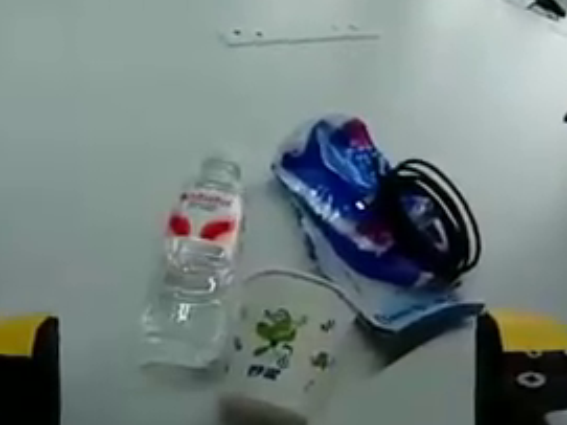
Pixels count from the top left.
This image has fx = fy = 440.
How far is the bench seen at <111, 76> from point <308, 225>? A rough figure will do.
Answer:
Roughly 30 cm
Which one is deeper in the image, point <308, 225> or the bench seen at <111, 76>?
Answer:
The bench seen at <111, 76>
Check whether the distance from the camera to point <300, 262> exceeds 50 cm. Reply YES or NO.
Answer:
NO
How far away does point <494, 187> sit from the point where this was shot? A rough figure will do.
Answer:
Roughly 47 cm
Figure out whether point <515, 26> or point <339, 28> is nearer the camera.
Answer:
Point <339, 28>
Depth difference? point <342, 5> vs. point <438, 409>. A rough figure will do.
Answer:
Roughly 52 cm
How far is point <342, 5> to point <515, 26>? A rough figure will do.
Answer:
Roughly 59 cm
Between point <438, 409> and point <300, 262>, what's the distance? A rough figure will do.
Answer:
Roughly 16 cm
